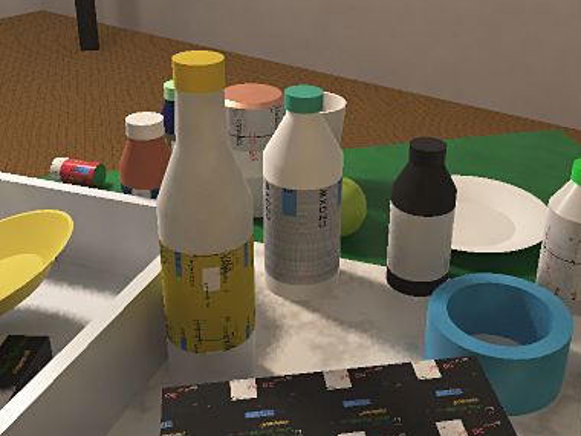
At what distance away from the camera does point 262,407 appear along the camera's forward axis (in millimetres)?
417

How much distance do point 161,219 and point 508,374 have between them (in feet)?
0.80

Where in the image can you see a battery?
[78,172]

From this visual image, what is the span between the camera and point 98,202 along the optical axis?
0.63 metres

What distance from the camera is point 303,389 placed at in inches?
16.87

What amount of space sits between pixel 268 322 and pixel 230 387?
171 mm

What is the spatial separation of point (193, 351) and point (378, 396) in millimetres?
140

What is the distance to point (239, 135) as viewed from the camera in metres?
0.70

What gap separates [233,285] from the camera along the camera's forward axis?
19.17 inches

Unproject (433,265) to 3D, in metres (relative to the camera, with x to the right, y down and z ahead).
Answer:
(0.118, 0.039, 0.615)

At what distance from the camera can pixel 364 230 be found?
731 mm

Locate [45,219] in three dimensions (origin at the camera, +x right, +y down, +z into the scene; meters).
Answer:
(-0.188, 0.000, 0.603)

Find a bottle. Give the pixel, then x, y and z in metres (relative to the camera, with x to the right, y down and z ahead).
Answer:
(421, 221), at (0.105, 0.003, 0.594)

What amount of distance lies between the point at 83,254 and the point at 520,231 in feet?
1.32

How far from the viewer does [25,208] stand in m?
0.66

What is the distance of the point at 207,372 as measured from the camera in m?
0.51
